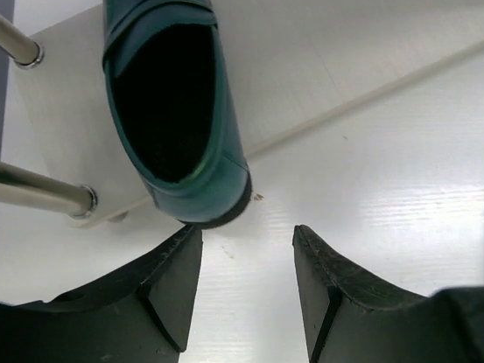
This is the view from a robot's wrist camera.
Q1. Is the teal dress shoe at (164,67) on the left or right of the gripper as seen in the photo?
A1. left

Q2. How far does the arm still need to advance before the fingertips are even with the teal dress shoe at (164,67) (metres)? Digits only.
A2. 0.13

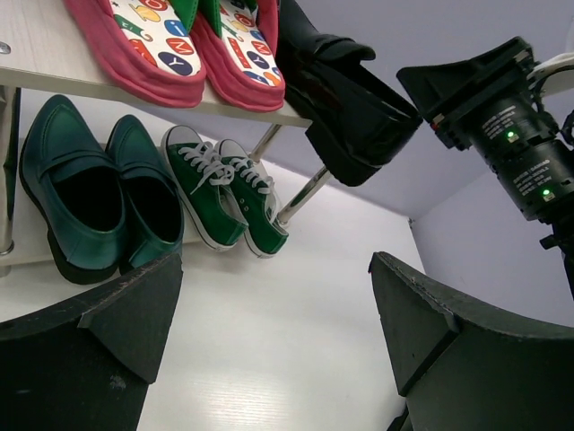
Q3. Is the glossy black dress shoe at (363,123) on the left or right of the gripper as seen in the photo?
A3. right

Q4. How far does the arm still need to advance before the fingertips are even with the glossy black dress shoe at (363,123) (metres)? Digits only.
A4. 0.23

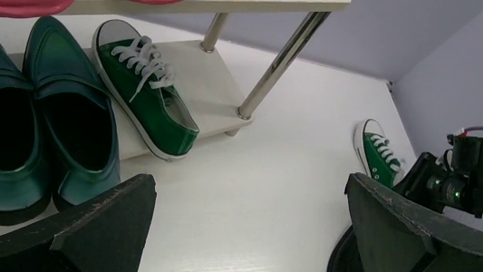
Q5. Is the green sneaker at (133,72) on the left or right of the gripper as seen in the photo?
A5. left

Q6. How far does the arm still need to advance before the fingertips are even with the inner teal shoe at (73,103) (metres)? Digits only.
A6. 0.22

